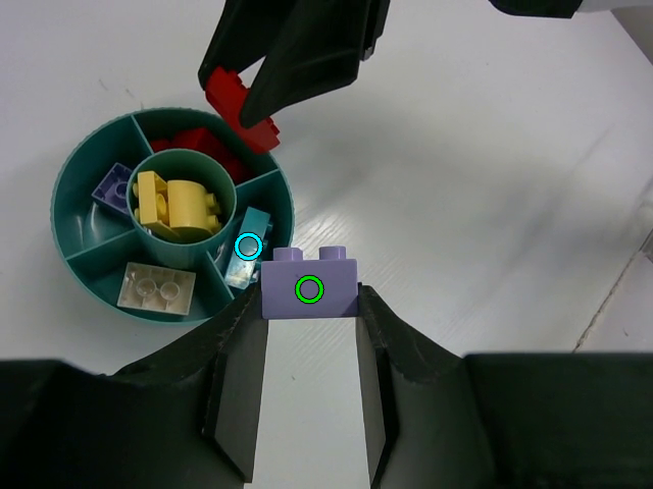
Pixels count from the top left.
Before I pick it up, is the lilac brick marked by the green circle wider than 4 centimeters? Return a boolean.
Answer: false
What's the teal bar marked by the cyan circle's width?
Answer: approx. 2 centimeters
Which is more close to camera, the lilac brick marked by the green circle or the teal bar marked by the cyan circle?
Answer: the lilac brick
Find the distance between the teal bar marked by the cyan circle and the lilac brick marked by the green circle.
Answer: approx. 18 centimeters
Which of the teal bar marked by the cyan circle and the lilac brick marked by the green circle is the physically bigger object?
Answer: the teal bar
